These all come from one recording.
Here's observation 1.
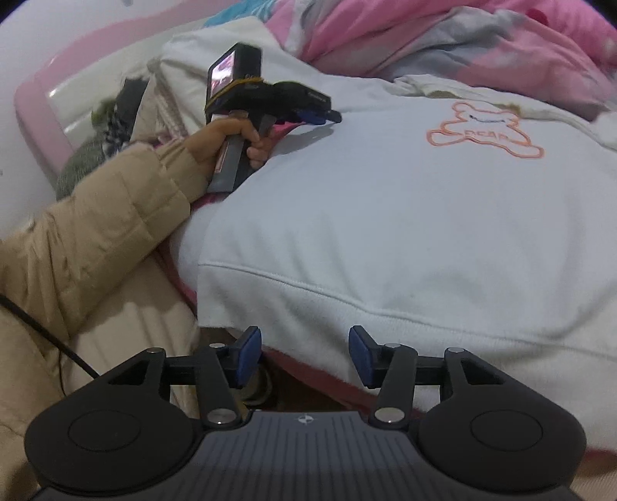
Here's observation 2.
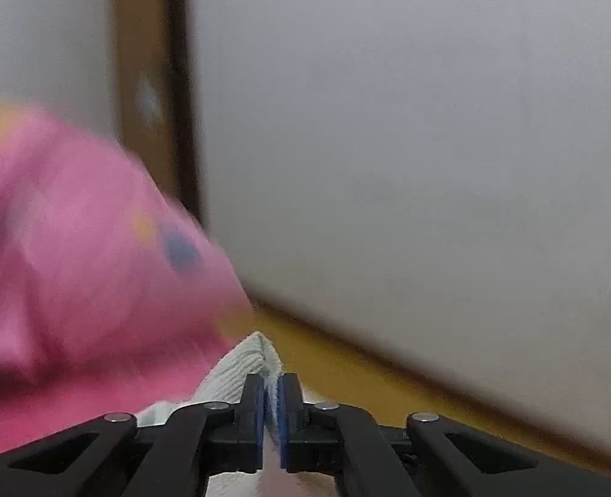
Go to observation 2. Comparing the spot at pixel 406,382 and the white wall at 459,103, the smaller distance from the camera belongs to the white wall at 459,103.
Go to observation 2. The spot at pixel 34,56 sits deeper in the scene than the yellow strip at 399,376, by 68.5 cm.
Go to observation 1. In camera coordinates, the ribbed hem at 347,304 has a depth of 18.1 cm.
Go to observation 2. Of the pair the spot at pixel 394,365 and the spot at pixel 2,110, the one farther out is the spot at pixel 394,365.
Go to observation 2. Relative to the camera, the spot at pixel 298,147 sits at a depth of 130.8 cm.
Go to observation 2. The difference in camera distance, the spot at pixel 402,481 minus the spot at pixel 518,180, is -78.7 cm.
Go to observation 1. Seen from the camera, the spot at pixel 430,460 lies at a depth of 4.4 cm.
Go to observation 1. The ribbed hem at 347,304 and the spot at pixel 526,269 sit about 12.1 cm from each other.
